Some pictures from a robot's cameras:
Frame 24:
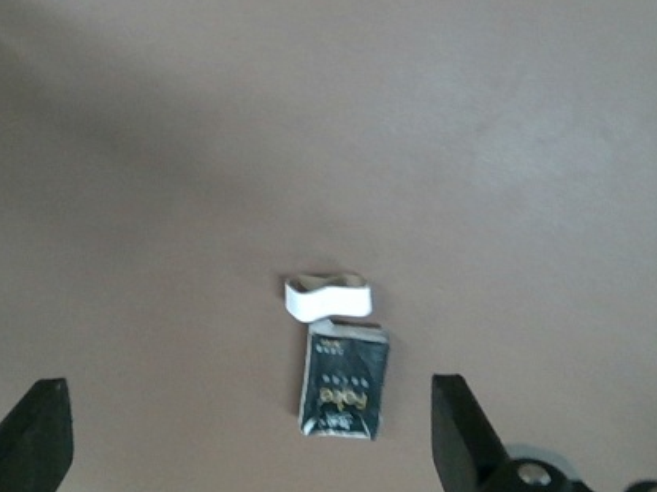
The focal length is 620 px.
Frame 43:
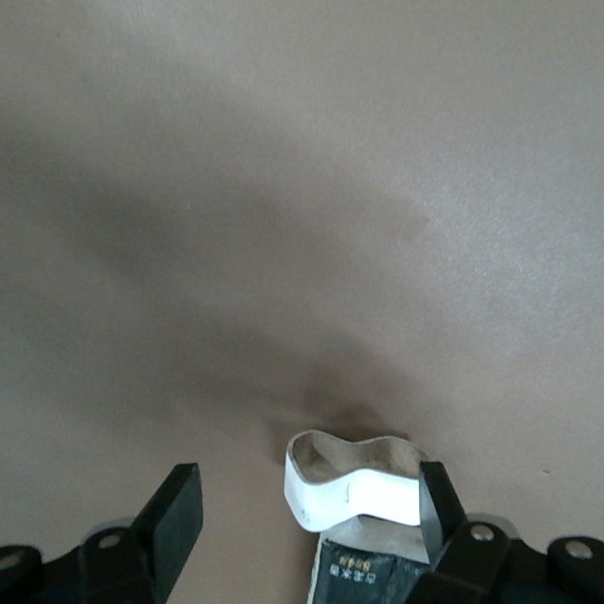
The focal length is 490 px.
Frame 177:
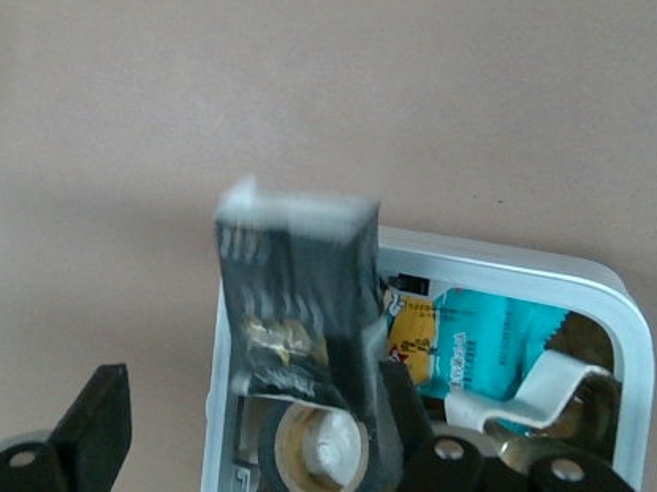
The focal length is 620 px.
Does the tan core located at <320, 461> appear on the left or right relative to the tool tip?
Right
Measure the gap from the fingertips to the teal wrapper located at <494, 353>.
3.6 inches
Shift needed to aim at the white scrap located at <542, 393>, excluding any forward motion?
3.6 inches to the right / 0.6 inches down
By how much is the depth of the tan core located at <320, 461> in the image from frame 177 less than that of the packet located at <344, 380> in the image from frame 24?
6.9 inches
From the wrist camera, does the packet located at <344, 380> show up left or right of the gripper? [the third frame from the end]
Right
